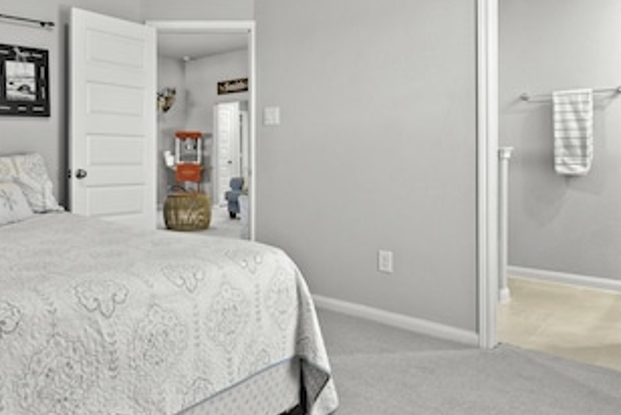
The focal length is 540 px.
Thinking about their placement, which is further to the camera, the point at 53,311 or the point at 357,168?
the point at 357,168

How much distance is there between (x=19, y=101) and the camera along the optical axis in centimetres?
316

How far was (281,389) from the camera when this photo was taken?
2.11 meters

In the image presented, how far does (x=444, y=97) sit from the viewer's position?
342cm

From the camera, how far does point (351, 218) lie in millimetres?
3814

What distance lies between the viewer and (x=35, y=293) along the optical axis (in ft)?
4.33

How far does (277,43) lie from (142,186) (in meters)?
1.49

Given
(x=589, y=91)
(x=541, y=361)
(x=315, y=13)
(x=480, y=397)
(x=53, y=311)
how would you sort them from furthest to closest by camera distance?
(x=589, y=91) → (x=315, y=13) → (x=541, y=361) → (x=480, y=397) → (x=53, y=311)

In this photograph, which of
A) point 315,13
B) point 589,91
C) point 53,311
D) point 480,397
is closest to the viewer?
point 53,311

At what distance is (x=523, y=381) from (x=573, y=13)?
140 inches

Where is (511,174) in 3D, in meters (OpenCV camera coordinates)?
(1.74, -0.34, 5.53)

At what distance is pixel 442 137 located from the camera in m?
3.44

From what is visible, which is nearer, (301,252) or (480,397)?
(480,397)

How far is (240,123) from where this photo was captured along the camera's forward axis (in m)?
8.92

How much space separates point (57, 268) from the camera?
1.55 meters

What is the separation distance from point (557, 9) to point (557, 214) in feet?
5.88

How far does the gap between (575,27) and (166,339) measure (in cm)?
484

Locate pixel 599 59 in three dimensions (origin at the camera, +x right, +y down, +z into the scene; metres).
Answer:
(2.30, -1.27, 5.09)

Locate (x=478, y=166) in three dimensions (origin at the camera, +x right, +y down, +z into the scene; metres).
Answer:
(0.89, -0.25, 3.34)

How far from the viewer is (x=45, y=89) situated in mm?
3310

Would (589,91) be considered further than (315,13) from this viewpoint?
Yes

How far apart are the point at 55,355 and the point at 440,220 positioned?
2609 millimetres

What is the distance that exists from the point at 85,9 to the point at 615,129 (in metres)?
4.39
